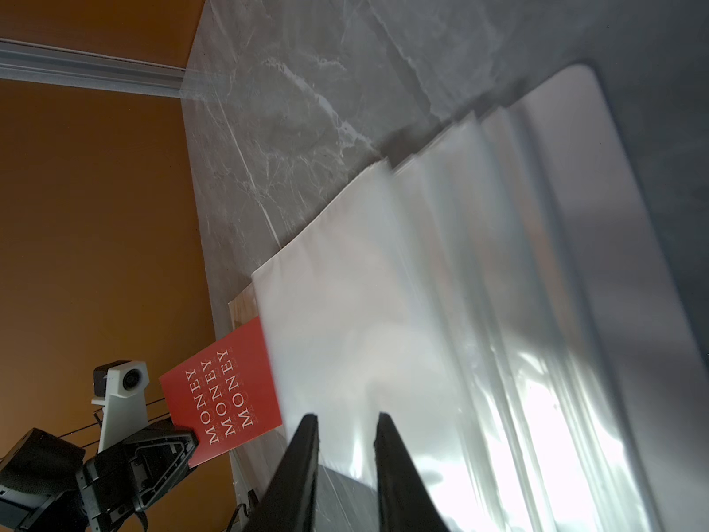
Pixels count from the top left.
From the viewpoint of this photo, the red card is 29 centimeters away.
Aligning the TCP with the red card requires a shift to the left.
